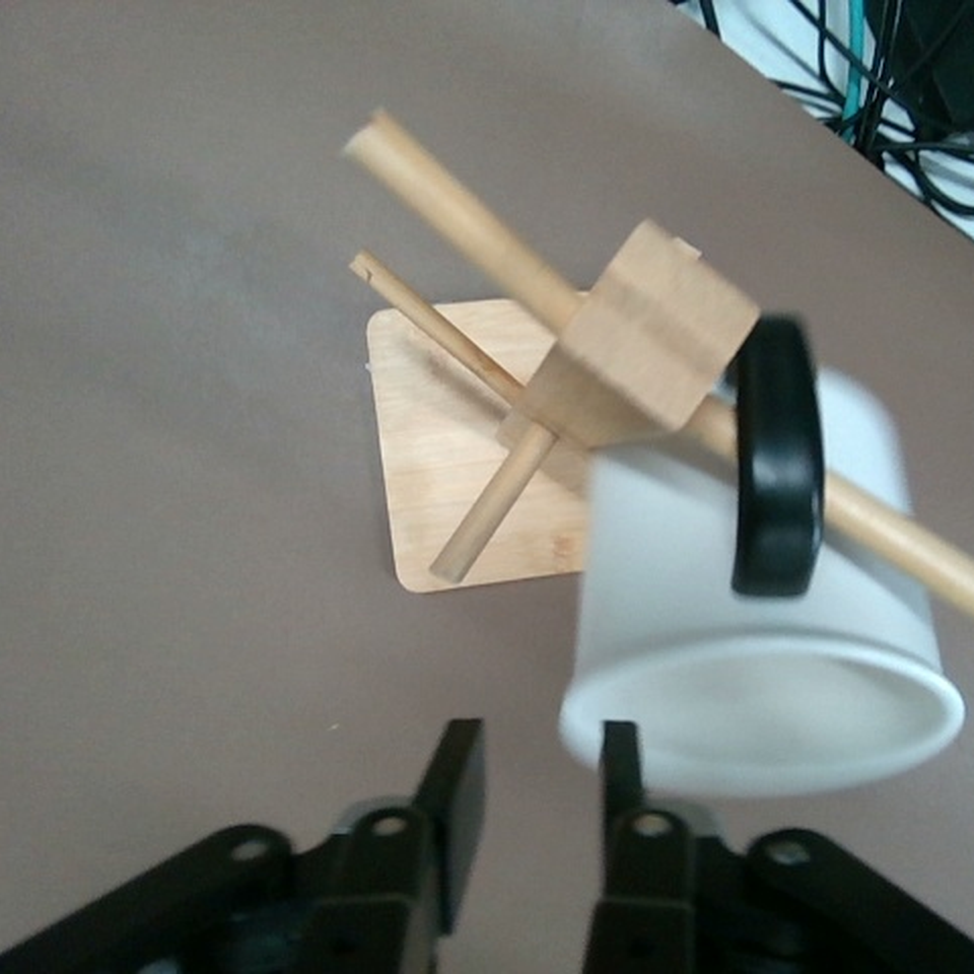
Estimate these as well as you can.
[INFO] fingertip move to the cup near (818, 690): 0.067 meters right, 0.012 meters up, 0.030 meters forward.
